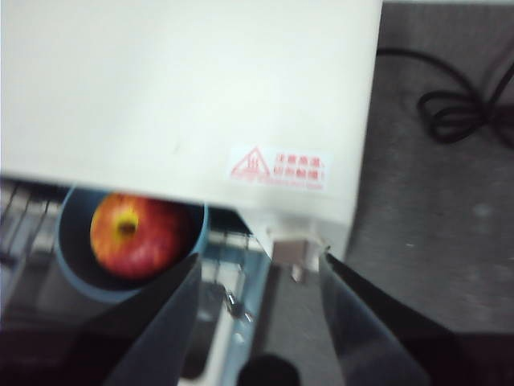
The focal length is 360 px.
Question: Would tapping the apple from the right move it closer to the middle of the image?
A: no
B: yes
Answer: A

Question: Assuming grippers parked at each side edge of the image and the closer one picks things up, will the right gripper pick up the apple?
A: yes
B: no
Answer: B

